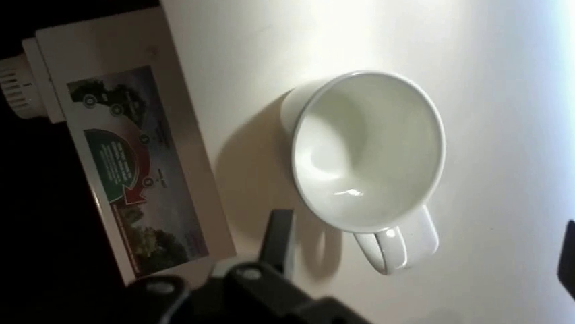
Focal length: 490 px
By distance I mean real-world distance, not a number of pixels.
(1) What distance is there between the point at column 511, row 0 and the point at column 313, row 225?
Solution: 9.3 in
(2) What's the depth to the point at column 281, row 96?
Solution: 13.8 in
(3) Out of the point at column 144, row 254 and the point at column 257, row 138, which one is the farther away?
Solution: the point at column 144, row 254
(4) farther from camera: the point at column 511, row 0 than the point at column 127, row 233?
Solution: no
